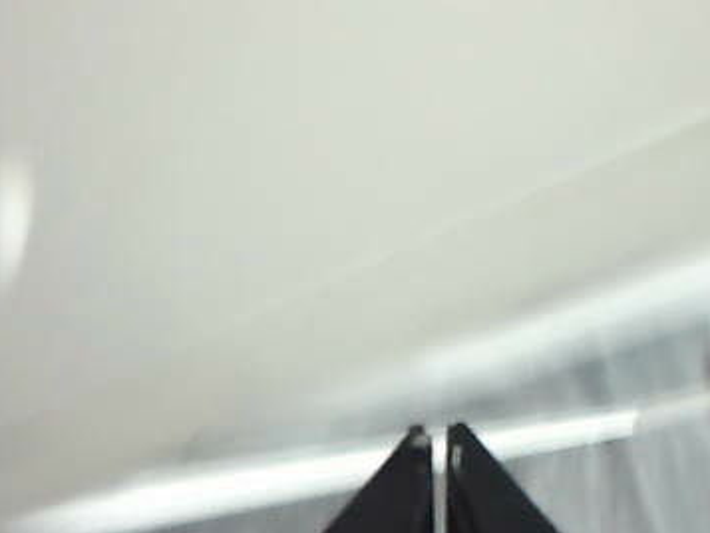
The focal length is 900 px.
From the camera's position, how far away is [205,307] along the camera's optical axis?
13.1 centimetres

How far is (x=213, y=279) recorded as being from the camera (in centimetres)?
13.1

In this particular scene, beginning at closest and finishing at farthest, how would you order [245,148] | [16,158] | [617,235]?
[617,235]
[245,148]
[16,158]

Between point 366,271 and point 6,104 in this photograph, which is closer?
point 366,271

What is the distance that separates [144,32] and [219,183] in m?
0.03

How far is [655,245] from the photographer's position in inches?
4.01

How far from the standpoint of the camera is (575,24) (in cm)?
10.8

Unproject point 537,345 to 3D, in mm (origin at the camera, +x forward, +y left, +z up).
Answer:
(113, -23, -10)

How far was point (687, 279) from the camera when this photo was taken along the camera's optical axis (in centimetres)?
10.6

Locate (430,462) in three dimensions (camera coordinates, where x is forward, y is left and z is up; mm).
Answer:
(106, -9, -23)

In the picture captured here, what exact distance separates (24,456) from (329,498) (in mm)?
142

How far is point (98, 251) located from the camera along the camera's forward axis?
14.4cm

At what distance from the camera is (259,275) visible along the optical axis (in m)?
0.13

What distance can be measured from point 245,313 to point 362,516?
42 millimetres

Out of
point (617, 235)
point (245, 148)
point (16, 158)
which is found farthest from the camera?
point (16, 158)

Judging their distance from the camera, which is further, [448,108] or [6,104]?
[6,104]

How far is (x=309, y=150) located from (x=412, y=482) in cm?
4.8

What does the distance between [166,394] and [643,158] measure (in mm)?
75

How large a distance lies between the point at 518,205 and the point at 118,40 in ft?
0.24

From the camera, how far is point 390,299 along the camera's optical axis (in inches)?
4.59

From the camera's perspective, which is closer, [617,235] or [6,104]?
[617,235]

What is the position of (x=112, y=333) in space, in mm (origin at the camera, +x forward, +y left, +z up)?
(141, 36, -10)

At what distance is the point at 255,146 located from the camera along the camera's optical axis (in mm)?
129
